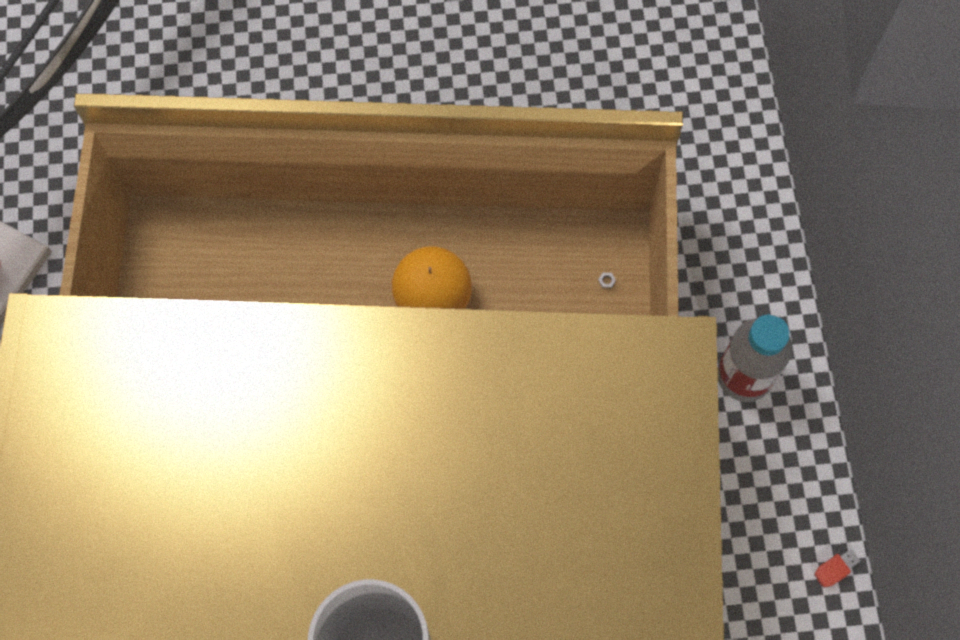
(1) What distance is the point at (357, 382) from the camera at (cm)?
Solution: Maybe 97.8 cm.
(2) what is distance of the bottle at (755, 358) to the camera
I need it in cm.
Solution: Around 107.7 cm.
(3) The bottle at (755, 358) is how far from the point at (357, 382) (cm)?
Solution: Looks like 32.4 cm.
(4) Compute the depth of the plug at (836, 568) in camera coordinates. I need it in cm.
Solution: Estimated at 110.1 cm.
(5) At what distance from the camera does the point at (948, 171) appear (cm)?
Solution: Close to 210.5 cm.
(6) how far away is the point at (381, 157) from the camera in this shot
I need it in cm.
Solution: That's 112.1 cm.
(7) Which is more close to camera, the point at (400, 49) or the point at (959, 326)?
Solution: Pretty sure it's the point at (400, 49).
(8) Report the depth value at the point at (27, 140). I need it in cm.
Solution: I'd estimate 124.7 cm.
